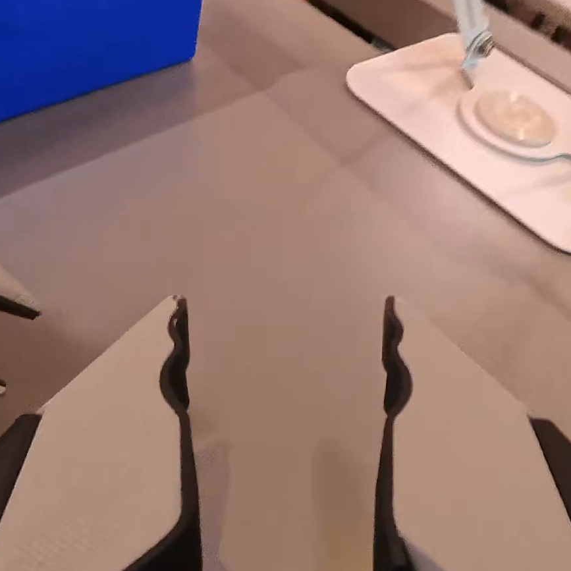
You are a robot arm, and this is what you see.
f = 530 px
The depth of the spot at 290,499 is two hundred six millimetres.
The actual distance between the spot at 311,452 and the spot at 290,499 is close to twenty-three millimetres.
The image puts the spot at 550,49 at a depth of five hundred twenty-six millimetres.
The depth of the spot at 311,452 is two hundred twenty-two millimetres.
The distance from the camera to the spot at 292,352 is two hundred fifty-four millimetres.
